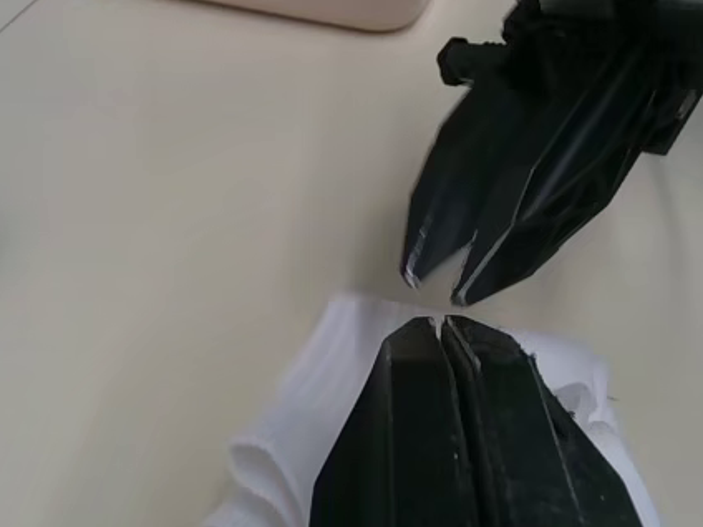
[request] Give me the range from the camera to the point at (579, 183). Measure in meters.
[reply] It's about 0.136 m away.
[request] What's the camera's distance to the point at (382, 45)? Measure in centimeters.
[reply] It's about 35.6 cm away.
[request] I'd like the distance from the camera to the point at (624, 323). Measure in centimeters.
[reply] 22.1 cm.
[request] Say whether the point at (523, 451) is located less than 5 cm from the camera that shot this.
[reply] no
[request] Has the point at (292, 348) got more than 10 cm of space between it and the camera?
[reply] yes
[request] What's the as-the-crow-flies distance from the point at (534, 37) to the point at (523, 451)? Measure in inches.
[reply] Around 4.7 in.
